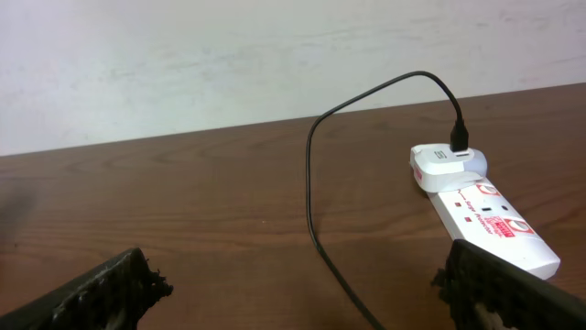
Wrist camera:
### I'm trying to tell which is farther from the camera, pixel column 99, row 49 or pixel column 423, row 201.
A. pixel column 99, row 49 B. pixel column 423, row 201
A

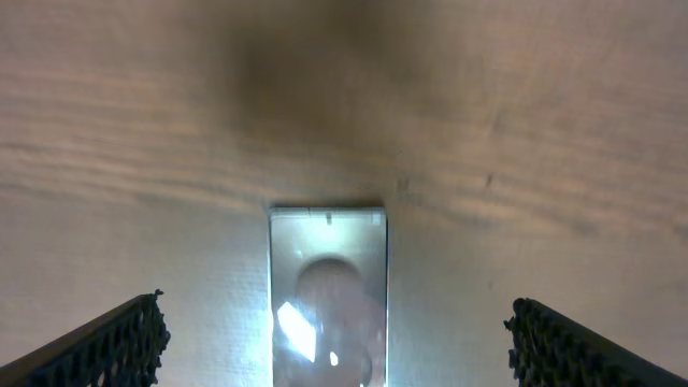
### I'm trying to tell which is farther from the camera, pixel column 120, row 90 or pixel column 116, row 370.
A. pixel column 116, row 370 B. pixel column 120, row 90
B

